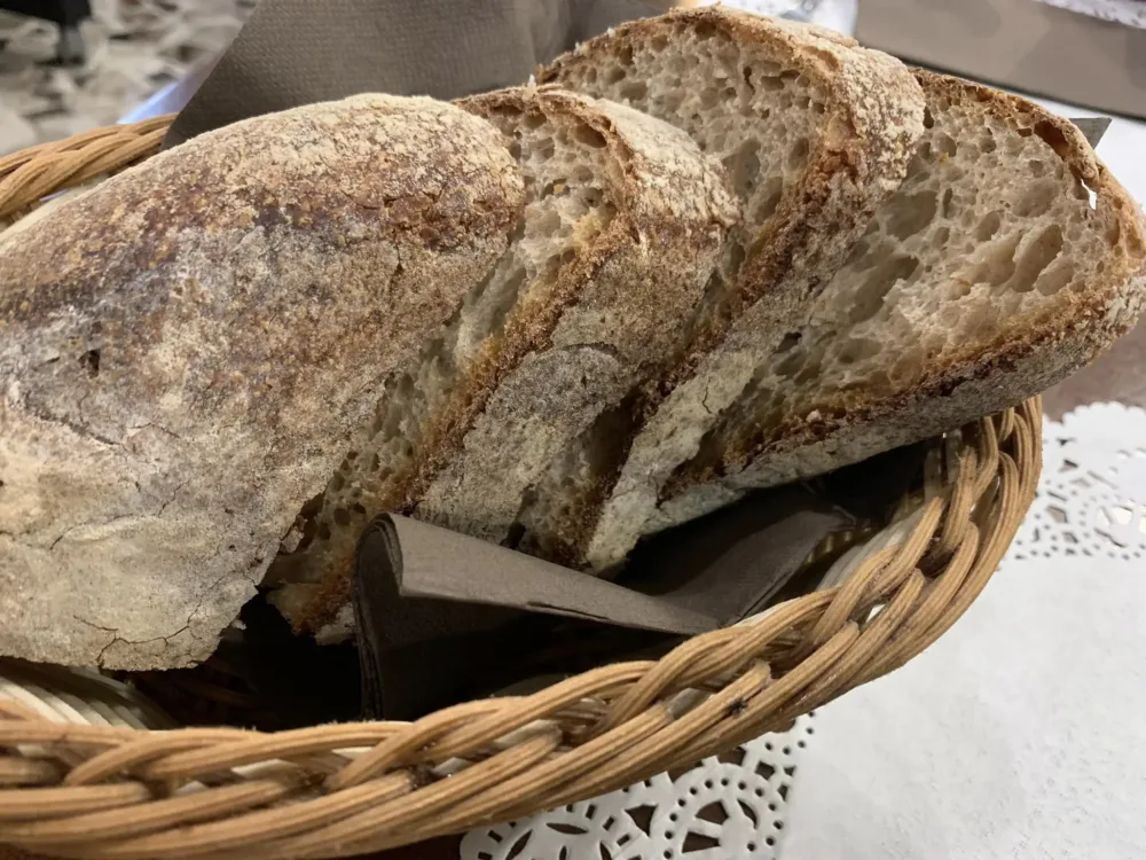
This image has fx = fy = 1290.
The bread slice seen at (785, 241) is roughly 0.071 meters across.
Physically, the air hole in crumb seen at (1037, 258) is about 0.016 meters in length.
